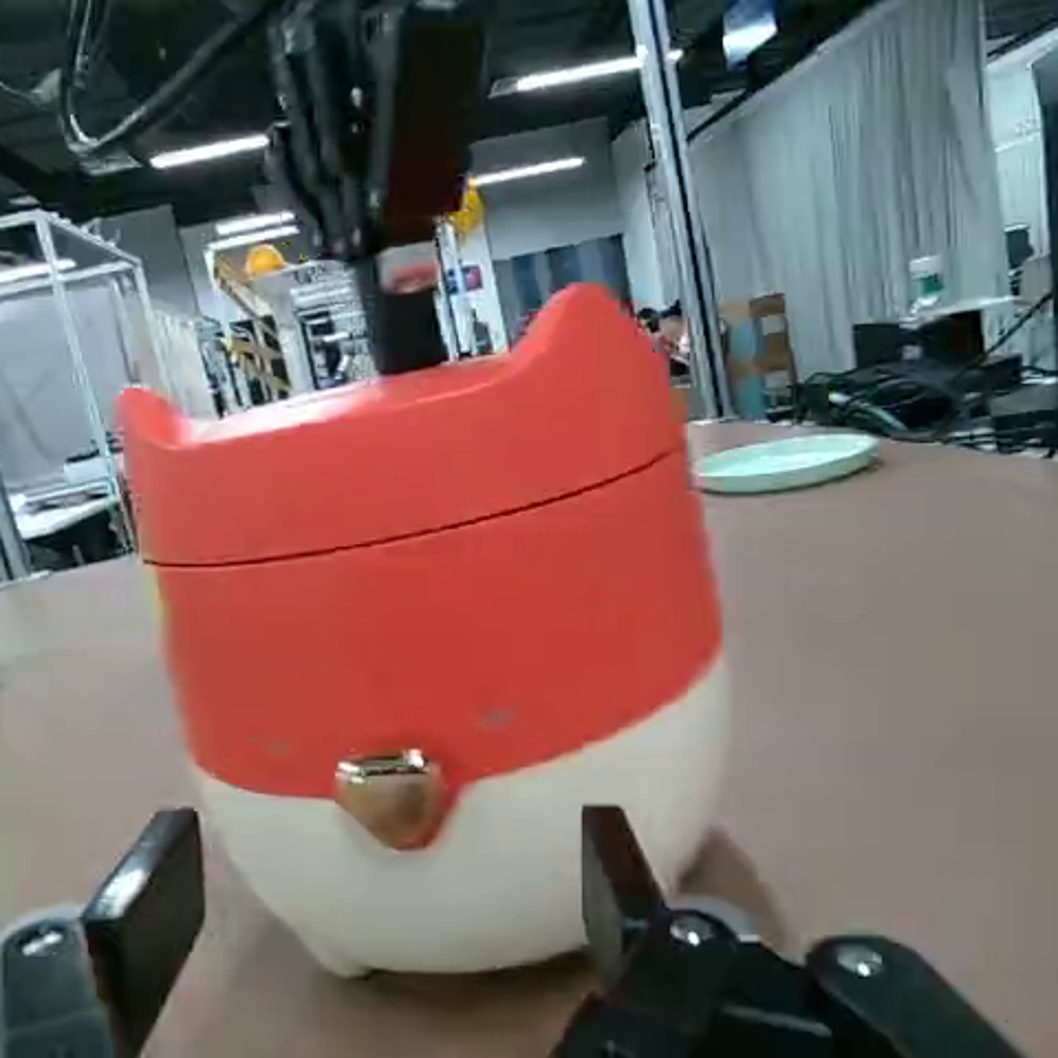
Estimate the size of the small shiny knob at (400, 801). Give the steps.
Physical size ≈ 2.5 cm
Opposite edges: (344, 810), (446, 794)
Size in the image = √((446 − 344)² + (810 − 794)²) = 103 px
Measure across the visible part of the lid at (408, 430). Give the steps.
Physical size ≈ 14.6 cm
Opposite edges: (132, 495), (664, 370)
Size in the image = √((664 − 132)² + (495 − 370)²) = 546 px
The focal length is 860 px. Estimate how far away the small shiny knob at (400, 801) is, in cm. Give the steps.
Depth = focal length × physical size / size in the image = 860 × 2.5 / 103 = 20.9 cm
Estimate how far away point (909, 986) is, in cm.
9.1
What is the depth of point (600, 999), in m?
0.084
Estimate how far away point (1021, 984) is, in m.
0.217
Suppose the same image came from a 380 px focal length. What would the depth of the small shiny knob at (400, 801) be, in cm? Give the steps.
Depth = focal length × physical size / size in the image = 380 × 2.5 / 103 = 9.2 cm
